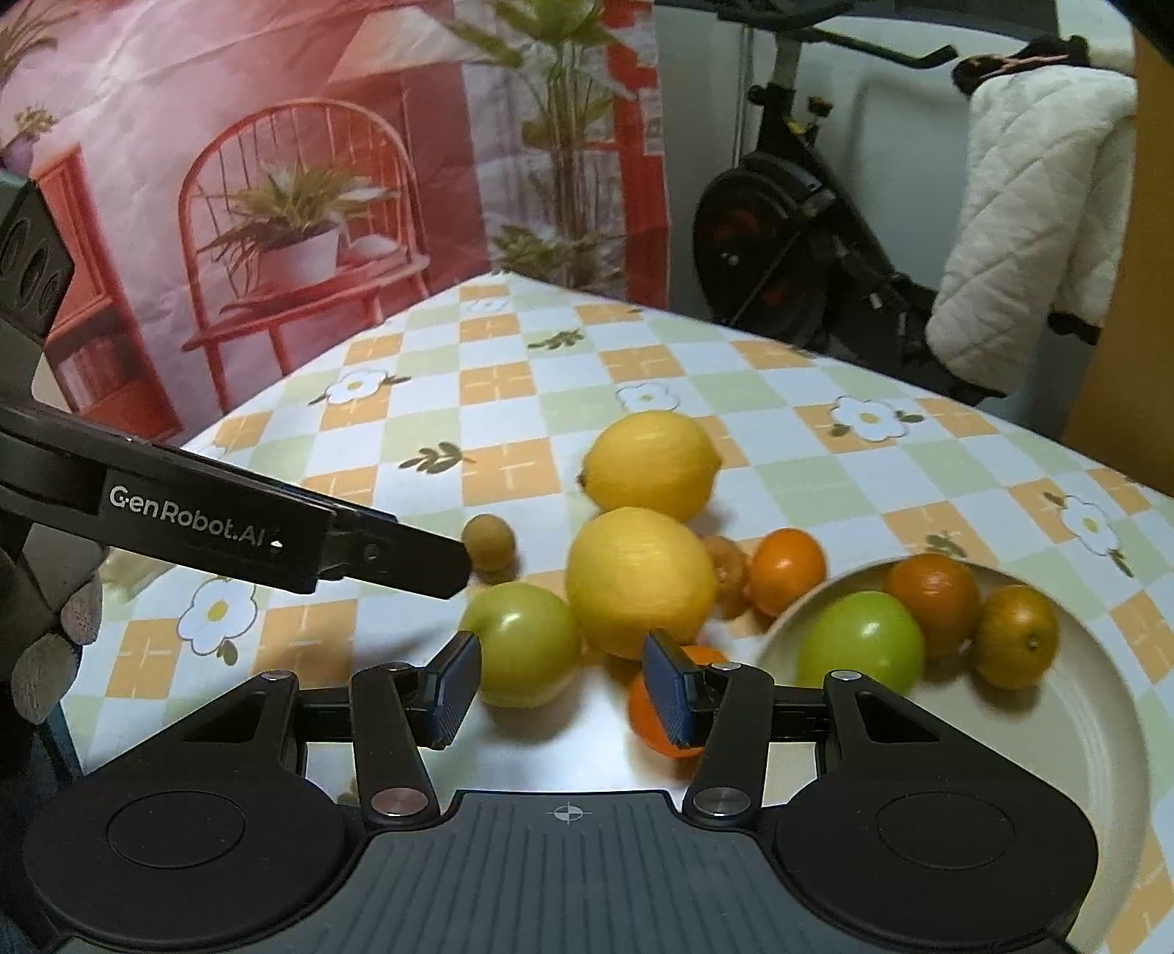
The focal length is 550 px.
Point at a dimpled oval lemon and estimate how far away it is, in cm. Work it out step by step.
Location: (642, 574)
Edges: (568, 601), (709, 559)
Apparent size = √((709 - 568)² + (601 - 559)²) = 147 px
Physical size ≈ 5.6 cm
Distance = focal length × physical size / apparent size = 550 × 5.6 / 147 = 21.0 cm
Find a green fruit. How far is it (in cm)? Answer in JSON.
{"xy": [870, 634], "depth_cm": 16.2}
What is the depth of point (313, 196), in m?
0.718
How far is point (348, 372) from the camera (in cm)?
44.5
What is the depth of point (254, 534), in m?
0.101
